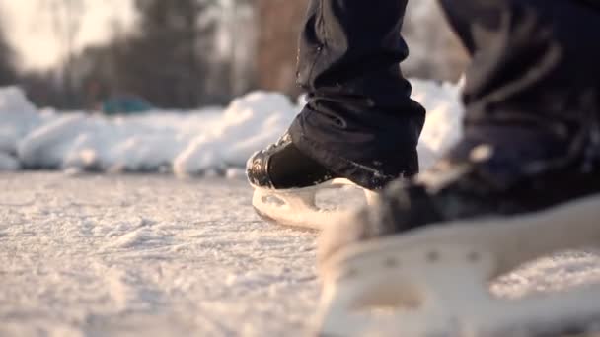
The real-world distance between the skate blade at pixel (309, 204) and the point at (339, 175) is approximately 0.11 m.
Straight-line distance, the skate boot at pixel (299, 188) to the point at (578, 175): 0.77 m.
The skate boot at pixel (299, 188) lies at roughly 2.22 m from the camera.
